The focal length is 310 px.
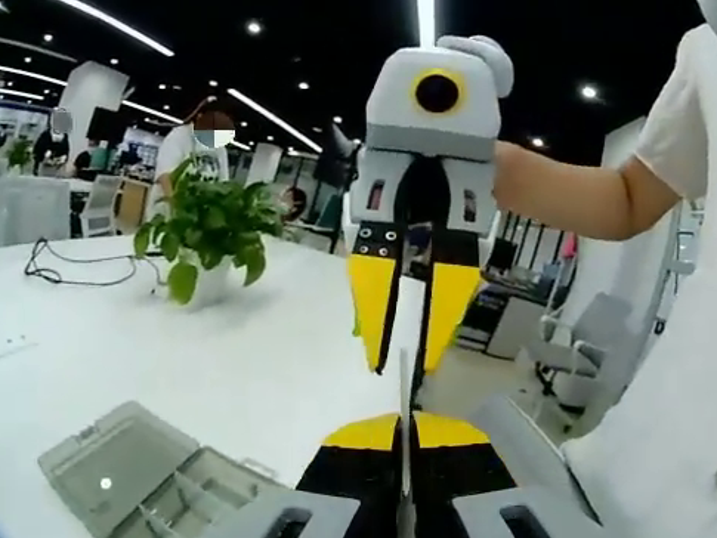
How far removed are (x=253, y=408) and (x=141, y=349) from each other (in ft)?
0.74

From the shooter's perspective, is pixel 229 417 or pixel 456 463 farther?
pixel 229 417

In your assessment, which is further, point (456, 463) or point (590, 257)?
point (590, 257)

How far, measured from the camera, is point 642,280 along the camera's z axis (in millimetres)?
1400

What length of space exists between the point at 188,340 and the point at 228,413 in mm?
203

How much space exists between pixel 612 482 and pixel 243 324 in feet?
2.20

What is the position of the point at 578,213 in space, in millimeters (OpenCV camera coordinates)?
(232, -62, 269)

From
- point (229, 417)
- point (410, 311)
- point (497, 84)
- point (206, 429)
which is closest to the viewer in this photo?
point (497, 84)

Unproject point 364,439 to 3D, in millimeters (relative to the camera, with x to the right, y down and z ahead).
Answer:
(0, 51, 84)

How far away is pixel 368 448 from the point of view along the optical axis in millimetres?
79

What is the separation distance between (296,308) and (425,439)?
0.78 meters

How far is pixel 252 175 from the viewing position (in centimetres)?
522.7

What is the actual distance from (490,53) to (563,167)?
0.18 meters

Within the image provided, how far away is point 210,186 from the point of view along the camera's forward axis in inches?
24.93

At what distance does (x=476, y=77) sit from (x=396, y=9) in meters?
3.08

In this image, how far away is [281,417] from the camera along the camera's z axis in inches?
15.22

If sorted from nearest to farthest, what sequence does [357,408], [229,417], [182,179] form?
[229,417] → [357,408] → [182,179]

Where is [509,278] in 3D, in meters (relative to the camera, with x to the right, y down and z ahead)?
(1.624, 0.099, 3.096)

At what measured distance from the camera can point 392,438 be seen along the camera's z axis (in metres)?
0.09

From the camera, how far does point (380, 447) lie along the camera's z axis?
0.262 feet

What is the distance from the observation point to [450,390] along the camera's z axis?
1.98 m

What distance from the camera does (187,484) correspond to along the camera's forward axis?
20.6 centimetres

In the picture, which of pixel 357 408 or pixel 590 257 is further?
pixel 590 257
